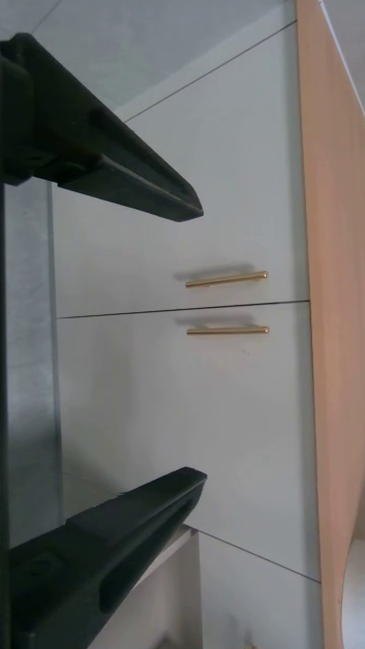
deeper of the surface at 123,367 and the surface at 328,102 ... The surface at 123,367.
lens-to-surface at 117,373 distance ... 0.727 m.
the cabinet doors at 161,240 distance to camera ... 0.633 m.
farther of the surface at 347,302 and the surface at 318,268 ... The surface at 347,302.
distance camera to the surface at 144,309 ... 0.669 m.
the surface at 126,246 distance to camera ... 0.695 m.
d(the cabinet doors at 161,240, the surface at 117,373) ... 0.298 m.
